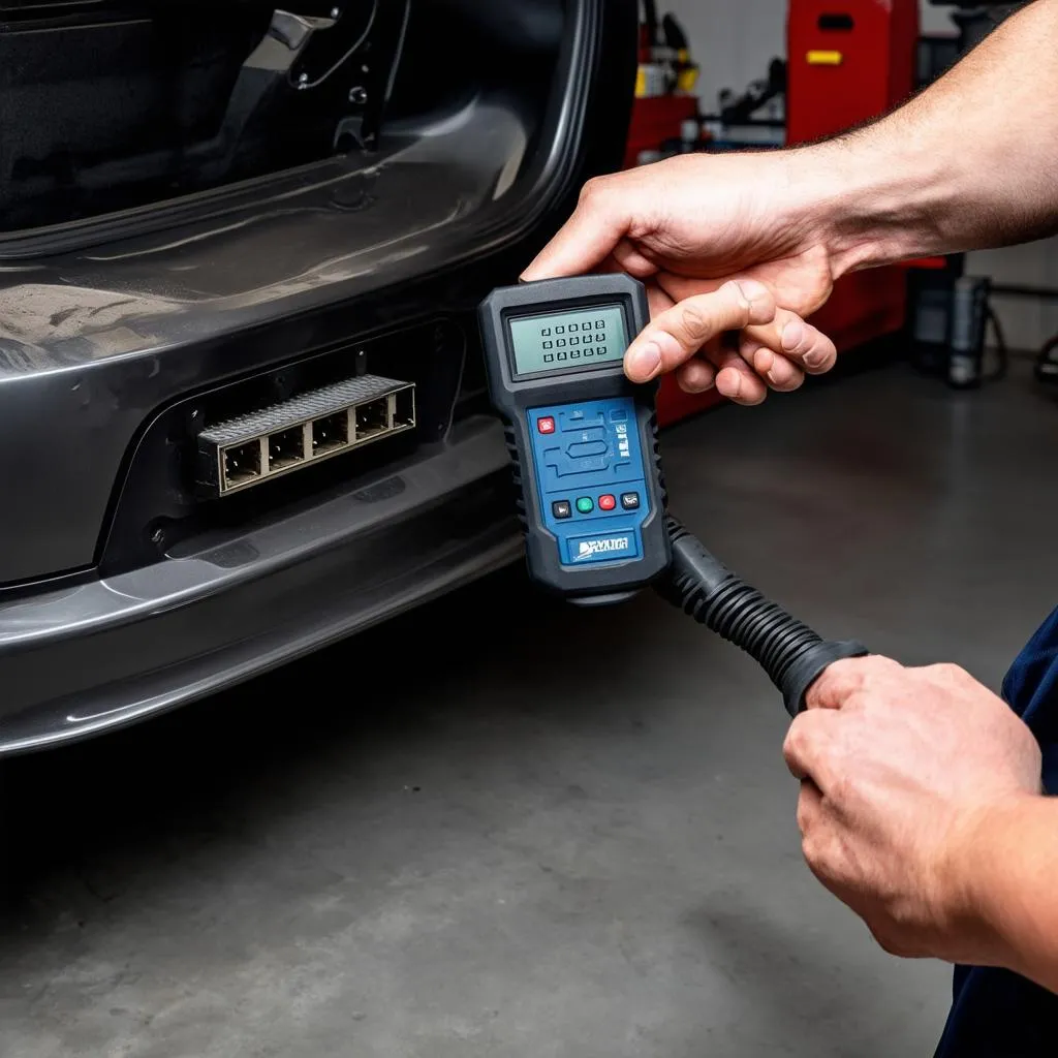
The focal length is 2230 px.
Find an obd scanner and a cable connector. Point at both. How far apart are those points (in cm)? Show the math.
Obd scanner: at (616, 472), depth ≈ 119.7 cm
Cable connector: at (749, 620), depth ≈ 111.0 cm
Offset in the image plane ≈ 9.9 cm
Depth offset = 119.7 - 111.0 = 8.7 cm
Distance = sqrt(offset in the image plane^2 + depth offset^2) = sqrt(9.9^2 + 8.7^2) = 13.2 cm
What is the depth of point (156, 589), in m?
1.282
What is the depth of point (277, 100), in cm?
147.4
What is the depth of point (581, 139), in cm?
154.7
